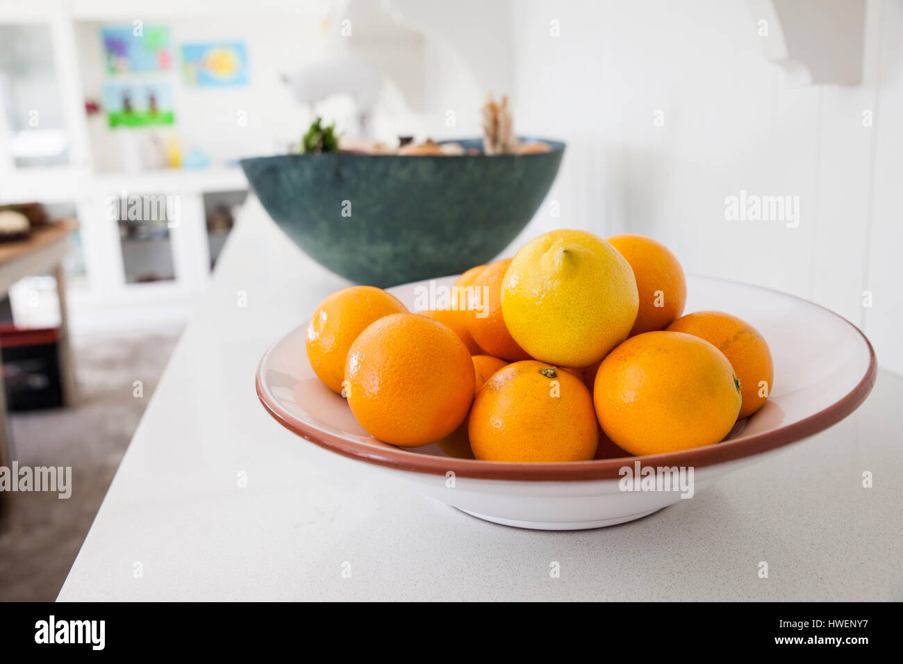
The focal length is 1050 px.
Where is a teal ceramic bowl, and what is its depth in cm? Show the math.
Position in the image: (401, 209)
Edge pixels: (265, 209), (542, 201)
Size in pixels = √((542 - 265)² + (209 - 201)²) = 277 px
Actual size ≈ 27.7 cm
Depth = focal length × actual size / size in pixels = 1050 × 27.7 / 277 = 105.0 cm
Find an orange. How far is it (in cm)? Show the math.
Position in the image: (667, 393)
Edge pixels: (592, 395), (739, 391)
Size in pixels = √((739 - 592)² + (395 - 391)²) = 147 px
Actual size ≈ 7.9 cm
Depth = focal length × actual size / size in pixels = 1050 × 7.9 / 147 = 56.4 cm
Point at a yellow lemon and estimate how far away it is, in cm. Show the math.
Position in the image: (569, 298)
Edge pixels: (502, 284), (635, 311)
Size in pixels = √((635 - 502)² + (311 - 284)²) = 136 px
Actual size ≈ 7.7 cm
Depth = focal length × actual size / size in pixels = 1050 × 7.7 / 136 = 59.4 cm
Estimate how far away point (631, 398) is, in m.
0.564
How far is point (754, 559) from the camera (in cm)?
60.5
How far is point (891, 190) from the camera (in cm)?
76.7
